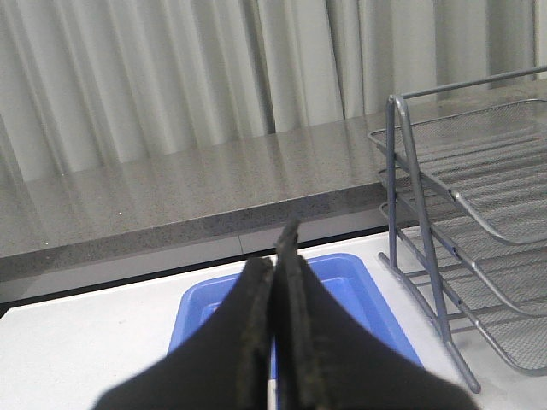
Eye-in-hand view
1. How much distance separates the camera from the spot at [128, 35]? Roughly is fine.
119 centimeters
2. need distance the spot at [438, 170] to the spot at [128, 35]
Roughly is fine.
98 centimeters
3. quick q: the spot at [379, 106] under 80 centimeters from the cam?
no
